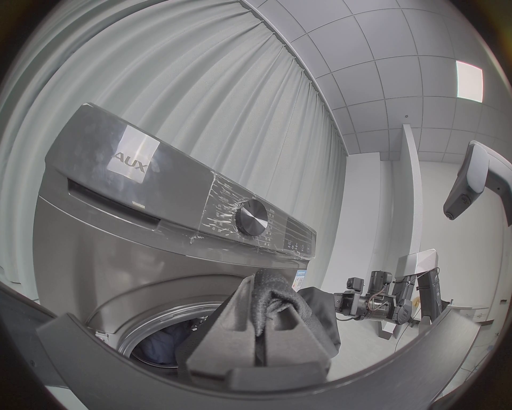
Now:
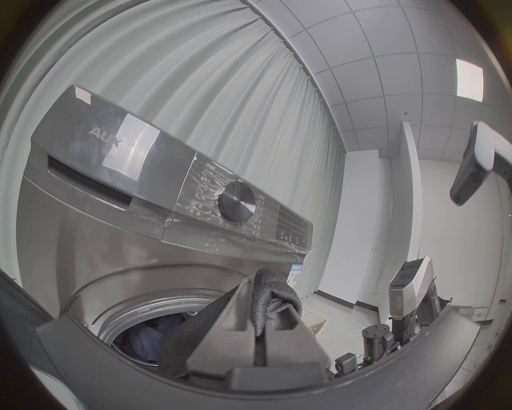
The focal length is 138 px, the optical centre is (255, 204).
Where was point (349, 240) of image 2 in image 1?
[350, 243]
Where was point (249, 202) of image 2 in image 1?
[263, 218]
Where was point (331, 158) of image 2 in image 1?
[332, 162]
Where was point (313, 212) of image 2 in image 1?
[315, 216]
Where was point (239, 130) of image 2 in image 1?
[243, 137]
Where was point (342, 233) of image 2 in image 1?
[343, 236]
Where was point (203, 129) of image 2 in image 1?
[209, 137]
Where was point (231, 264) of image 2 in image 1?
[245, 273]
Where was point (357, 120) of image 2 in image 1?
[358, 124]
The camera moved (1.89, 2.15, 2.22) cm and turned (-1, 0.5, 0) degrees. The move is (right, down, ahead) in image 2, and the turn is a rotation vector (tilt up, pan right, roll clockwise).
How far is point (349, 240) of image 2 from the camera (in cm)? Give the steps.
In image 1: (350, 243)
Lens distortion: too large to triangulate
Estimated depth ~ 204.6 cm
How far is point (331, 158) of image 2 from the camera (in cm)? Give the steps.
In image 1: (332, 162)
Lens distortion: too large to triangulate
Estimated depth ~ 190.9 cm
